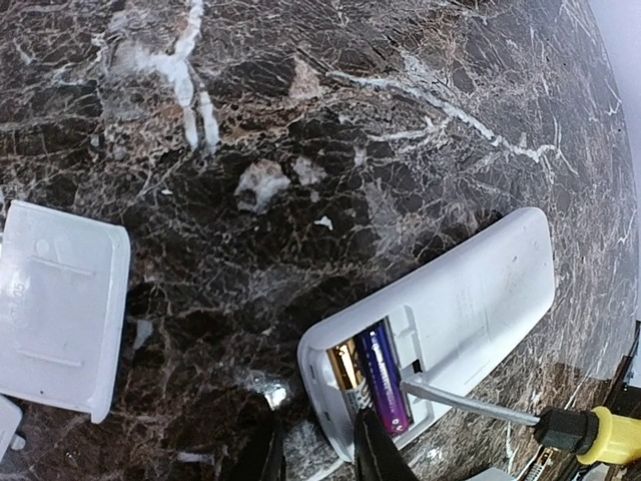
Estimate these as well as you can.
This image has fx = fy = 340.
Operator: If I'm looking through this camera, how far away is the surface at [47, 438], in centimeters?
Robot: 6.3
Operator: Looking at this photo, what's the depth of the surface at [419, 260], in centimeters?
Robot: 12.2
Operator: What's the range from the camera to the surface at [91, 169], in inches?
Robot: 2.8
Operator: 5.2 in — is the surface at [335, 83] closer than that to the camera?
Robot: Yes
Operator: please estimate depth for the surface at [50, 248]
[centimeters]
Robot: 6.4
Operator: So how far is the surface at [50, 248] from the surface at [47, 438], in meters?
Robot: 0.053
